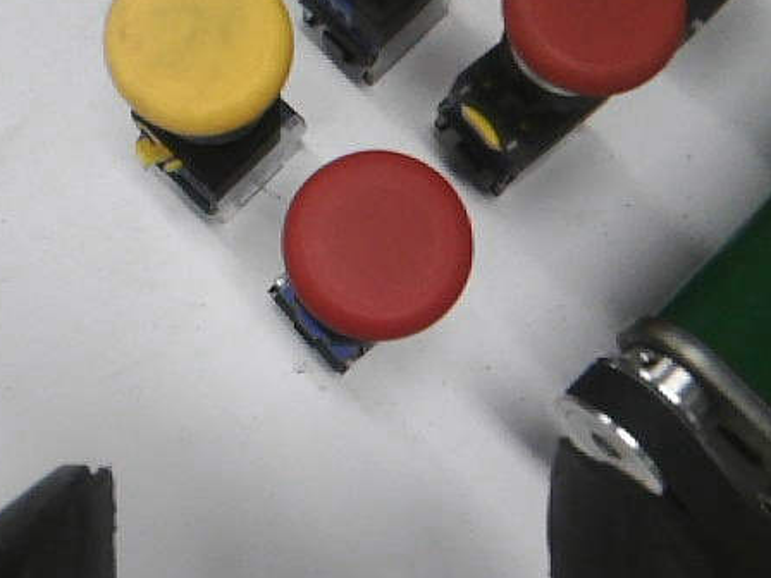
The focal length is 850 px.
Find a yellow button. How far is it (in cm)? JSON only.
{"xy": [200, 35], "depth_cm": 17.1}
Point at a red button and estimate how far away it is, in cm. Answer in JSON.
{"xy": [376, 233], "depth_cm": 16.8}
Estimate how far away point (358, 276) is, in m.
0.166
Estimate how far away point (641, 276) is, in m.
0.247
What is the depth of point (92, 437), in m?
0.233
